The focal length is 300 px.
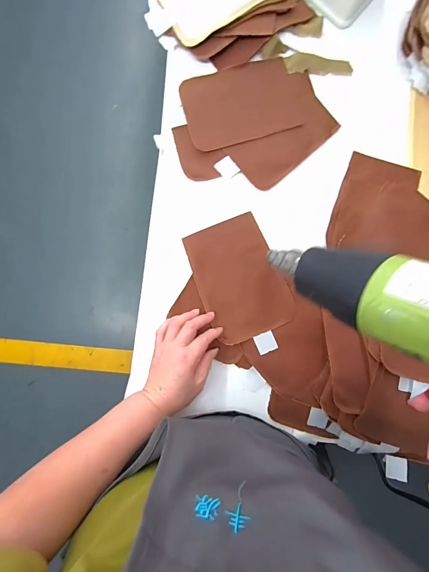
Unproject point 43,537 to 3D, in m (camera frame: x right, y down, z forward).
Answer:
(-0.161, 0.235, 0.285)

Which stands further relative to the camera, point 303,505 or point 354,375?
point 354,375

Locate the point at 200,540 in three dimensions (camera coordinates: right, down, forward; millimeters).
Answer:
(-8, 155, 185)

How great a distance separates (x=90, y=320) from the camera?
2.00m

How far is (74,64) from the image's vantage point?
5.409 feet

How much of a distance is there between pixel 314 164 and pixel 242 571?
529 mm

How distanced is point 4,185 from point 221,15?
1.57 m

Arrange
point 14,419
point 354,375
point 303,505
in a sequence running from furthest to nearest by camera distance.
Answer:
point 14,419 > point 354,375 > point 303,505

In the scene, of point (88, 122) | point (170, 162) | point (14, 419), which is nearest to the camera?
point (170, 162)

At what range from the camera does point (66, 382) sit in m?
1.32

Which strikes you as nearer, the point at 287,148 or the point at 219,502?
the point at 219,502

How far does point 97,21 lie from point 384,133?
5.939 feet

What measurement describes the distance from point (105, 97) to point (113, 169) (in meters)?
0.39

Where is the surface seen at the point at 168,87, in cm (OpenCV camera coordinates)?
(-8.2, -35.5, 54.3)

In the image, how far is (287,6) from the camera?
48.9 centimetres

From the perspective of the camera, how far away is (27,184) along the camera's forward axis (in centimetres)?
172.0

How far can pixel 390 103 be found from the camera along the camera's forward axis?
21.29 inches

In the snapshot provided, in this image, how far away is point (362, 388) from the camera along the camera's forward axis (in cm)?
45.5

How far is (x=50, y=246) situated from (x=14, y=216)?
251mm

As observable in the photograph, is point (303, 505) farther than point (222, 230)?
No

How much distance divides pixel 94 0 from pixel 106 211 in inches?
42.55

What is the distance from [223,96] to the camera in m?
0.52

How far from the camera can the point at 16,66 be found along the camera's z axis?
1.54m
